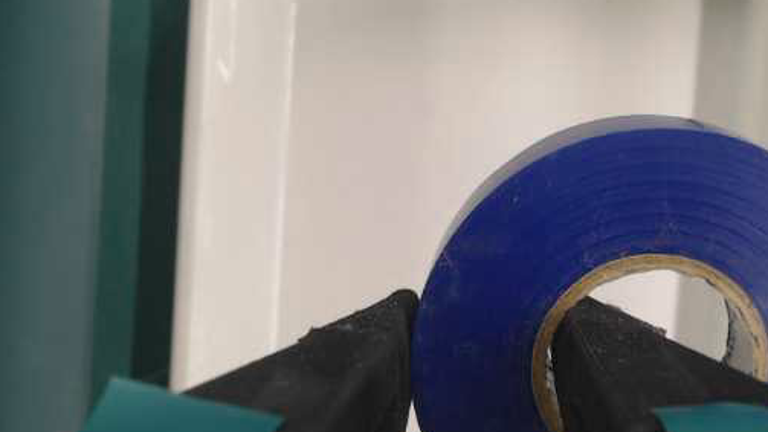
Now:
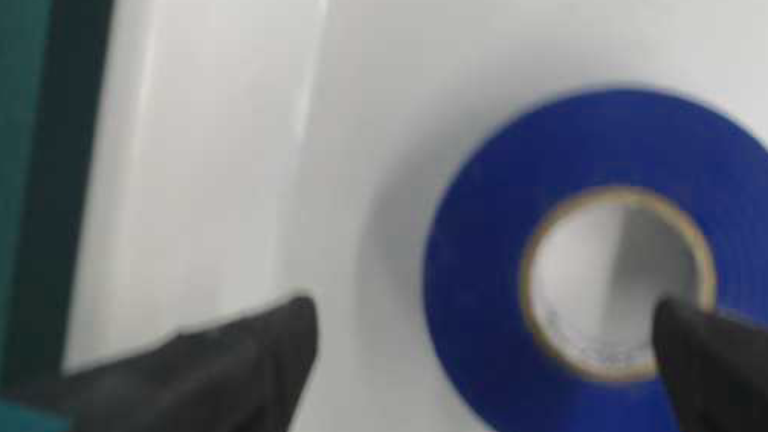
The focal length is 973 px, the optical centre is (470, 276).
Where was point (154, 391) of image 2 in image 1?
on the gripper
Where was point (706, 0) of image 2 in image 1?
[471, 179]
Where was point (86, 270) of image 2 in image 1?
[175, 352]
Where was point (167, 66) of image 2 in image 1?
[204, 250]
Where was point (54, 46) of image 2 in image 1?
[142, 242]
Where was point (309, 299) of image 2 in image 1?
moved
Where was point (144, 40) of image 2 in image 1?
[193, 241]
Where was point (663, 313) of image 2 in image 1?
on the gripper
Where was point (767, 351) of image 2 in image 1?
on the gripper
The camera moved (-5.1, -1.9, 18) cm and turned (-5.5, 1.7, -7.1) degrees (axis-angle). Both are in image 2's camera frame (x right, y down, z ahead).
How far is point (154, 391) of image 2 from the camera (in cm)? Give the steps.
In image 1: it moves with the camera, so can't triangulate
Estimated depth ≈ 11.1 cm
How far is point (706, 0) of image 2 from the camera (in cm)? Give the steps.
In image 1: (471, 179)
Lens distortion: small
With the camera's turn undone = (471, 179) rotated by (5.5, -1.7, 7.1) degrees = (460, 83)
Disparity in x = 460 - 706 = -246 px
Pixels from centre = 460 - 470 = -10 px
Depth = (focal length * move right - pixels from centre * move ahead) / disparity = (973 * (-5.1) - (-10) * 18) / (-246) = (-4962.3 - (-180)) / (-246) = -4782.3 / (-246) = 19.4 cm
